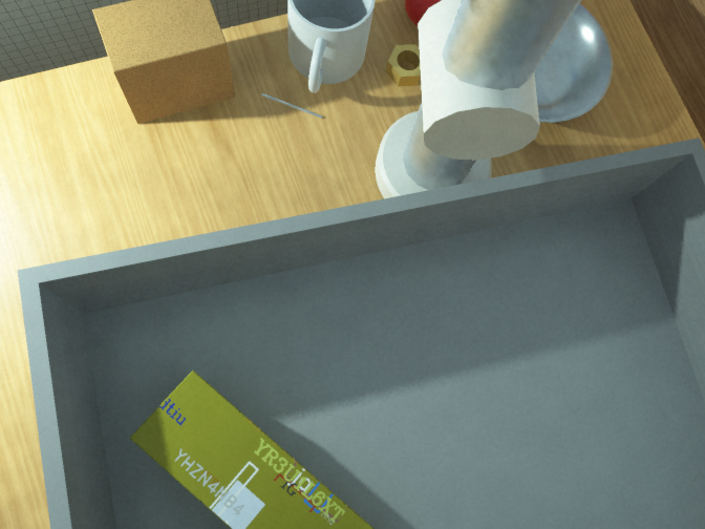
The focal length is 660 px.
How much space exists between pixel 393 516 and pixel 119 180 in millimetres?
418

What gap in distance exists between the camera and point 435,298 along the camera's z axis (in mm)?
663

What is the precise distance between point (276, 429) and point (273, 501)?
0.290 ft

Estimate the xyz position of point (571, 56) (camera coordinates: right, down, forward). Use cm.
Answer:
(25.2, -24.0, 74.9)

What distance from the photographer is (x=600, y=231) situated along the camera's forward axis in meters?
0.70

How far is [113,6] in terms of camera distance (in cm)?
61.2

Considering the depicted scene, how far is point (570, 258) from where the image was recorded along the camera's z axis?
688mm

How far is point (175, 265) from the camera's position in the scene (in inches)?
21.86

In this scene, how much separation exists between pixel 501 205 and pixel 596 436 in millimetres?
247

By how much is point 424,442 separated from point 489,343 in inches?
4.60

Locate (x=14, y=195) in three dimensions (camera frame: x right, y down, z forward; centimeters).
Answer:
(-32.4, -6.6, 65.7)

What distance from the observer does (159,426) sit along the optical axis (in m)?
0.54

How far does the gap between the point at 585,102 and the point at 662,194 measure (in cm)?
13.5

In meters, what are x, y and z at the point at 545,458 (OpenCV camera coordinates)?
(0.186, 0.187, 0.630)

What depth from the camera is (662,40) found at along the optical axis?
0.92 m

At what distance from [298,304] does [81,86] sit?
318 millimetres

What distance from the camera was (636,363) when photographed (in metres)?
0.66

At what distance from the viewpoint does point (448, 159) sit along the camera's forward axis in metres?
0.59
